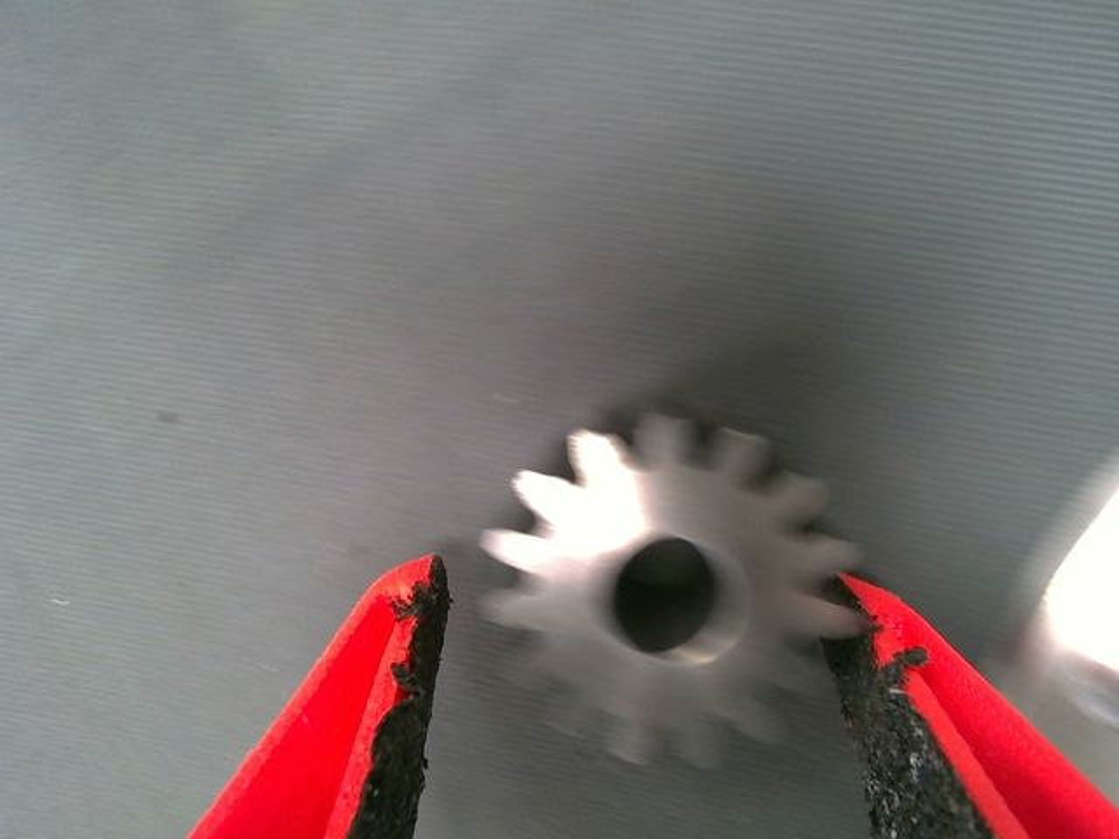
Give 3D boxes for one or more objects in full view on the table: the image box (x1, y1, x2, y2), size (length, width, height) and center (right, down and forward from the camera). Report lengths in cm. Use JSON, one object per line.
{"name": "metal gear", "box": [481, 416, 864, 766], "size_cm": [5.2, 4.1, 2.1], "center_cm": [1.8, 2.3, 8.9]}

